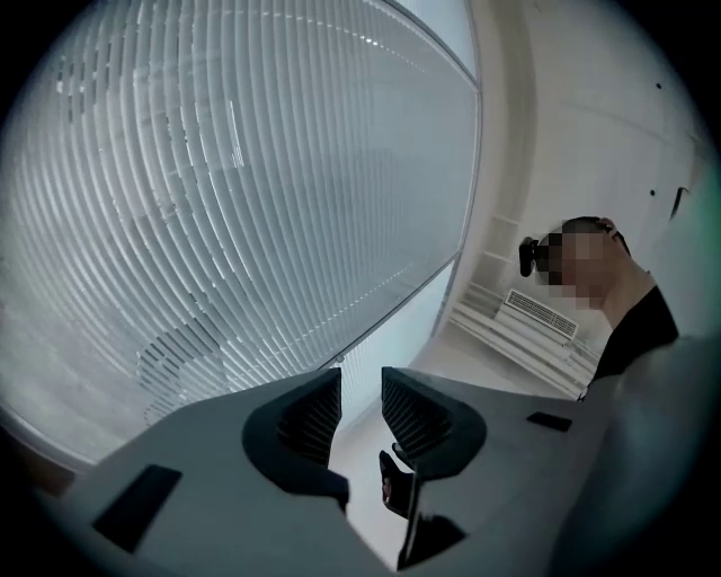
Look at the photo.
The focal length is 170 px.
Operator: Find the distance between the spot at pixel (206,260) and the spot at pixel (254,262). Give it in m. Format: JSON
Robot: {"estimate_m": 0.09}
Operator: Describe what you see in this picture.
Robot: A tilted fisheye view shows your open gripper with black ribbed fingers, a large window with slatted blinds, and a person in a dark top wearing a head-mounted device, with a white ceiling and a vent behind them.
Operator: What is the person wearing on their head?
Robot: The person has a dark device strapped on their head, in front of the forehead.
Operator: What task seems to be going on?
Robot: It isn't clear what the task is, as your gripper is open with nothing held between its fingers.
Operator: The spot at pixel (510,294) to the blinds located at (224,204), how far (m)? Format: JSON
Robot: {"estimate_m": 2.14}
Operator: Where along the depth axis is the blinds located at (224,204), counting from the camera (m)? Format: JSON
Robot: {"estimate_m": 0.22}
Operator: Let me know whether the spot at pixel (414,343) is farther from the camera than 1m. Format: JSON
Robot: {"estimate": true}
